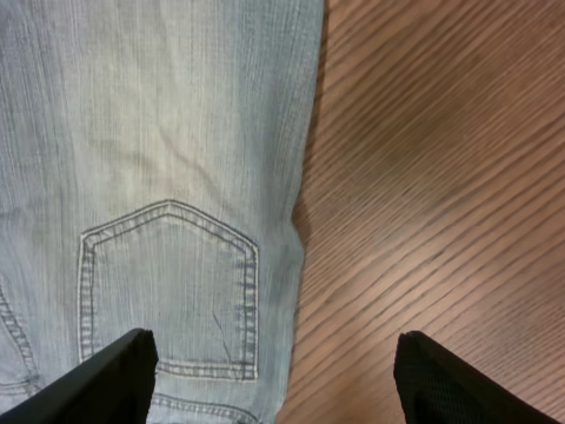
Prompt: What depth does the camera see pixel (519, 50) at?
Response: 0.212 metres

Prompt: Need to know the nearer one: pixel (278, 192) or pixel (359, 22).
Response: Pixel (359, 22)

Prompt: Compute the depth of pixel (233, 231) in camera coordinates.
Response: 0.254 metres

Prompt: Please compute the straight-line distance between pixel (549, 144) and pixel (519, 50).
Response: 0.059 metres

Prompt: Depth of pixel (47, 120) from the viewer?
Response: 0.233 metres

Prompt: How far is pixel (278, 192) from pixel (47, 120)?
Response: 0.151 metres

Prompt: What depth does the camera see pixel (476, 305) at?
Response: 0.266 metres

